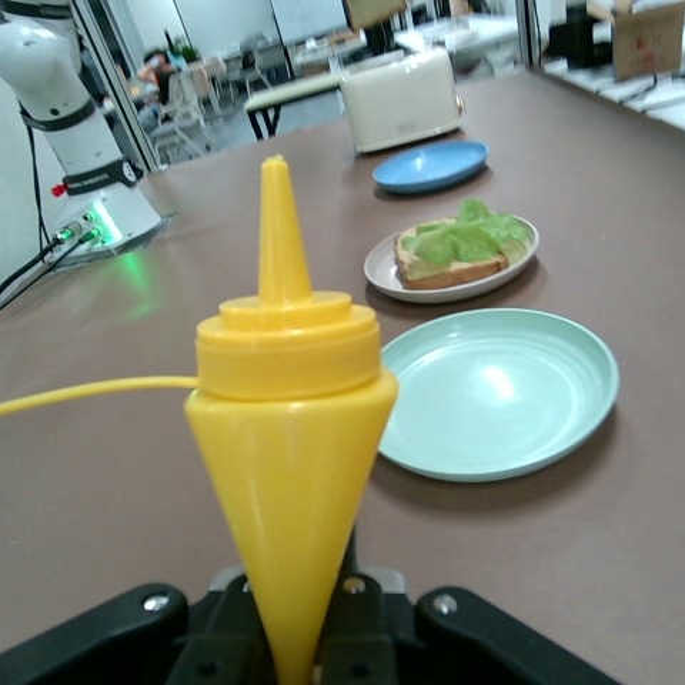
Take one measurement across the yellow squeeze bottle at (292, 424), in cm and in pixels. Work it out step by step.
Physical size ≈ 3.6 cm
Endpoints: (192, 394), (375, 449)
Size in pixels = √((375 - 192)² + (449 - 394)²) = 191 px
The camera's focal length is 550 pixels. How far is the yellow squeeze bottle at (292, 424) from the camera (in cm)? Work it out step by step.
Depth = focal length × physical size / size in pixels = 550 × 3.6 / 191 = 10.4 cm
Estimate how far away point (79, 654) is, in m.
0.10
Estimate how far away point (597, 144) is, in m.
0.88
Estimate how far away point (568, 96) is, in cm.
118.3
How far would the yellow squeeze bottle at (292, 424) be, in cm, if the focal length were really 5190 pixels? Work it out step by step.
Depth = focal length × physical size / size in pixels = 5190 × 3.6 / 191 = 97.8 cm
